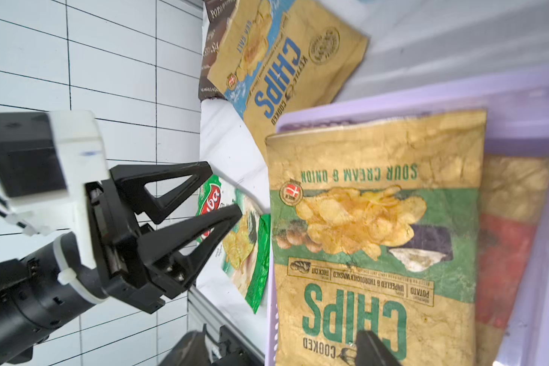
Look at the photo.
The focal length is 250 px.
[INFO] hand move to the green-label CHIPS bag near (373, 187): right by 7.9 cm; up by 0.1 cm; forward by 13.6 cm
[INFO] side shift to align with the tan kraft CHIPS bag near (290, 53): right by 1.3 cm
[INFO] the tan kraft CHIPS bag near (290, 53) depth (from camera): 38.5 cm
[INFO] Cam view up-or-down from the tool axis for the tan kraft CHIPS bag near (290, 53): up
